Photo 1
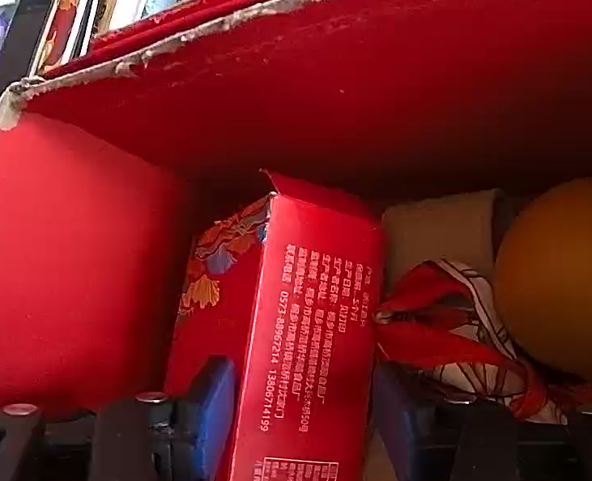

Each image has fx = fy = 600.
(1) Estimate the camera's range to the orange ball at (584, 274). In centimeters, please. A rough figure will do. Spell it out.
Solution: twelve centimetres
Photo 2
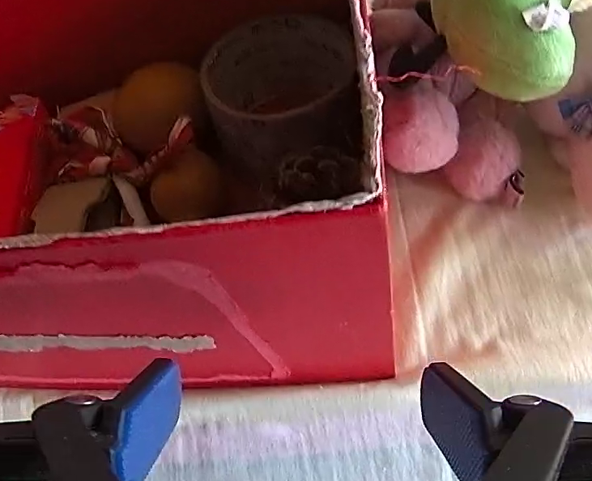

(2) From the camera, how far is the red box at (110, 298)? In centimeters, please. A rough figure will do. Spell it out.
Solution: seventeen centimetres
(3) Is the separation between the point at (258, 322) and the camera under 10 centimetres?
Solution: no
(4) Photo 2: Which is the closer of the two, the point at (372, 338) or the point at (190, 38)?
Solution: the point at (372, 338)
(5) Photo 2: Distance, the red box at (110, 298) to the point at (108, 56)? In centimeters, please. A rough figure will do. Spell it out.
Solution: seventeen centimetres
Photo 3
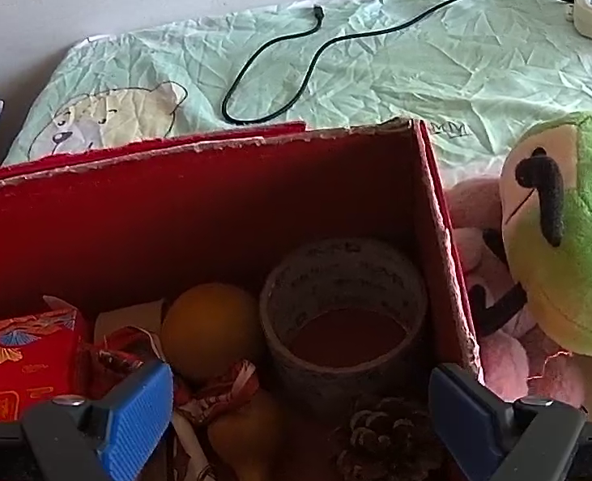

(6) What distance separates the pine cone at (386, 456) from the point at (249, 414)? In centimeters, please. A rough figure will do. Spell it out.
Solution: six centimetres
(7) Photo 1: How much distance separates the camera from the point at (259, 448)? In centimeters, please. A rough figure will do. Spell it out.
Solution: fourteen centimetres
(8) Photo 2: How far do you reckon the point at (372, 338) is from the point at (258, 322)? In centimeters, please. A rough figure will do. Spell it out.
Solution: four centimetres
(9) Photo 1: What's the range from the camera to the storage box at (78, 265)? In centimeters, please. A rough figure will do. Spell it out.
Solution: nineteen centimetres
